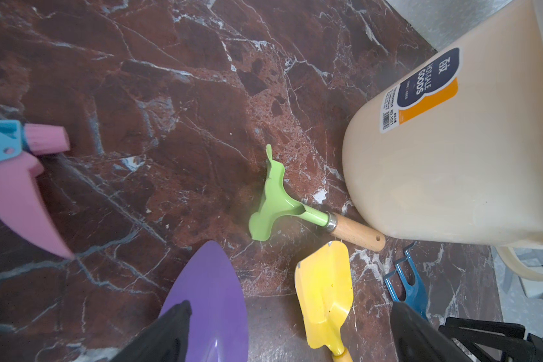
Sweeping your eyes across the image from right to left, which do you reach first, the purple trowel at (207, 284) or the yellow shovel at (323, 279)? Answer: the yellow shovel
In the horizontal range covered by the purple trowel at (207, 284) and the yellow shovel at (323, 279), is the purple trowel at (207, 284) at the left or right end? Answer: left
